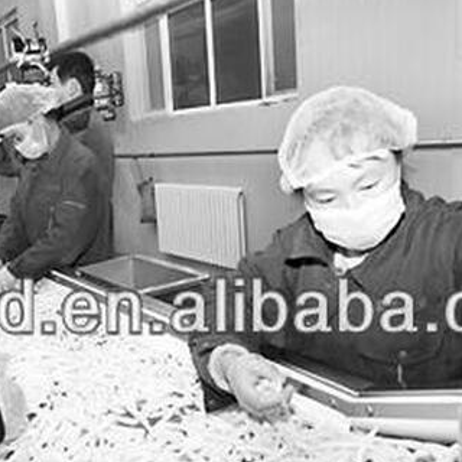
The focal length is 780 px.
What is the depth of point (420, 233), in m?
1.467
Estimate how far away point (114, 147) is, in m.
3.660
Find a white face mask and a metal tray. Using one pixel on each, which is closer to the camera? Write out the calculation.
White face mask: pixel (360, 220), depth ≈ 145.3 cm
Metal tray: pixel (143, 275), depth ≈ 299.3 cm
Comparison: 145.3 < 299.3
Answer: white face mask
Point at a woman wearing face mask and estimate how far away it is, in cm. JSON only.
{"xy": [429, 273], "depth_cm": 146.4}
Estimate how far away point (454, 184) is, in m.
2.001
